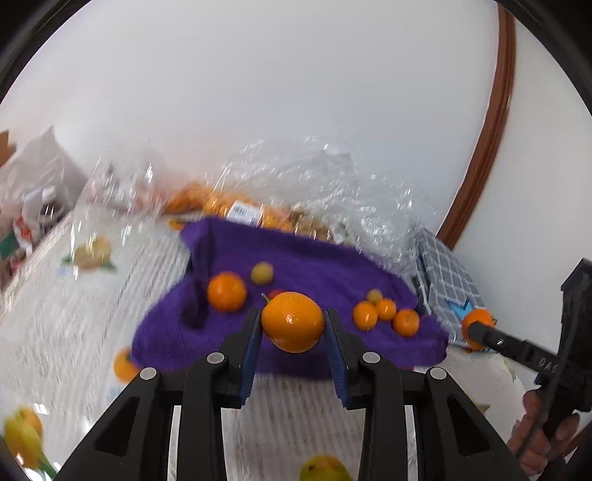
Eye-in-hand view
Prompt: Can you tell me whether the small yellow-green fruit located at (261,273) or the purple towel located at (296,255) is closer to the camera?
Response: small yellow-green fruit

Prompt: Looking at the picture, what's the actual width of the small yellow-green fruit located at (261,273) in millimetres? Leave out the unit.
Response: 27

